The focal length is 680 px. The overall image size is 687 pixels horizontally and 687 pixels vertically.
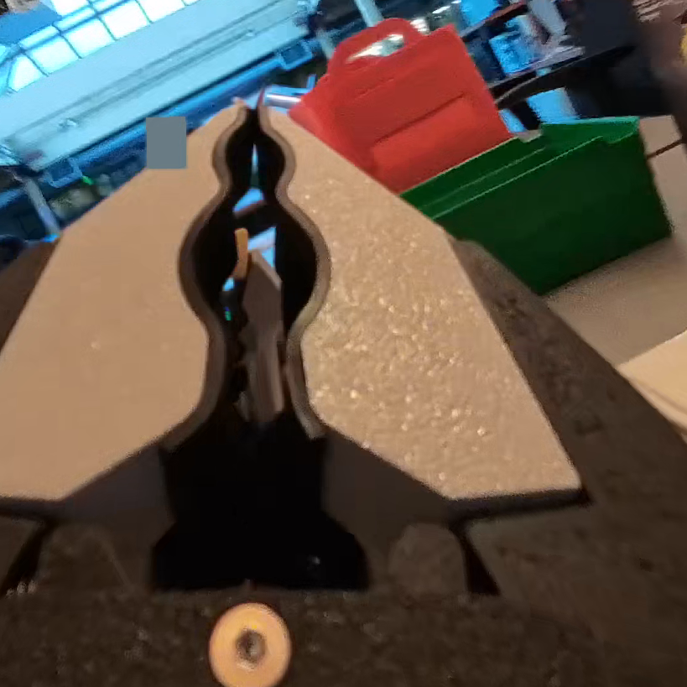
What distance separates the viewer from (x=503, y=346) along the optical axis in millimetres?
84

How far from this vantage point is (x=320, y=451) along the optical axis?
0.07 meters

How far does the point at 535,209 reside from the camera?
0.57 metres

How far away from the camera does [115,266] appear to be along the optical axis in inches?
3.47

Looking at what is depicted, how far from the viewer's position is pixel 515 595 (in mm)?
65

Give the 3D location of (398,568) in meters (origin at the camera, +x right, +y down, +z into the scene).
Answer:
(0.004, 0.018, 0.064)

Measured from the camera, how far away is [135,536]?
75 mm

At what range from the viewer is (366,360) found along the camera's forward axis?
0.08 metres

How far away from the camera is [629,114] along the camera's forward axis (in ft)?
3.79

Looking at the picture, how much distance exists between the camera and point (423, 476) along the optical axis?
0.234 feet
